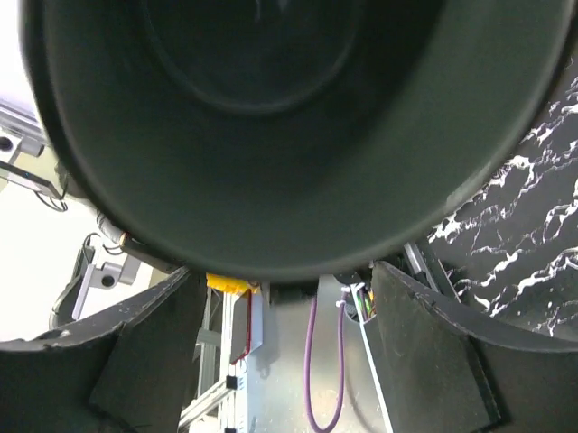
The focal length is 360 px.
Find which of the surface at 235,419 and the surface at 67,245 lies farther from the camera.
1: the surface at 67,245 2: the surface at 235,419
1
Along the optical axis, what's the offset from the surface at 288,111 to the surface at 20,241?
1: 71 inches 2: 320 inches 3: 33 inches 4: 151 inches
1
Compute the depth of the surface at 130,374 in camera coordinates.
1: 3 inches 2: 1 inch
1
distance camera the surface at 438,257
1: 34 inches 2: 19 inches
2
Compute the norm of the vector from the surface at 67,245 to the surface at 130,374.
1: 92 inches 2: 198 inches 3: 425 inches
1
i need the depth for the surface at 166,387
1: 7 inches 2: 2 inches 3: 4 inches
3
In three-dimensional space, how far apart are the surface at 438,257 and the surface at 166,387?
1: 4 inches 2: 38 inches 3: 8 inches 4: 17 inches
4
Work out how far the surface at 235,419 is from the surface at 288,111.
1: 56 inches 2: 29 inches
2
